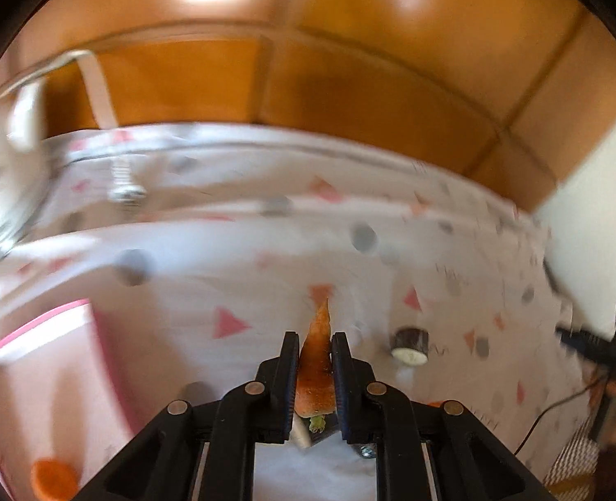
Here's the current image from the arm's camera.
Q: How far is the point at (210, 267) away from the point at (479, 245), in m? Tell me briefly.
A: The distance separating the point at (210, 267) and the point at (479, 245) is roughly 0.363 metres.
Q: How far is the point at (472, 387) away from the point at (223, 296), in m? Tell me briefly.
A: The distance separating the point at (472, 387) and the point at (223, 296) is roughly 0.272 metres.
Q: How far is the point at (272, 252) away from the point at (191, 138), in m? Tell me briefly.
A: The distance separating the point at (272, 252) and the point at (191, 138) is roughly 0.181 metres.
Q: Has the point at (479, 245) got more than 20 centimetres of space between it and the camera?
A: Yep.
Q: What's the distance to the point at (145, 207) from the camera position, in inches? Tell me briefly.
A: The point at (145, 207) is at a depth of 8.3 inches.
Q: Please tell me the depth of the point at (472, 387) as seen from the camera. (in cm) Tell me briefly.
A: The distance between the lens and the point at (472, 387) is 20.3 centimetres.
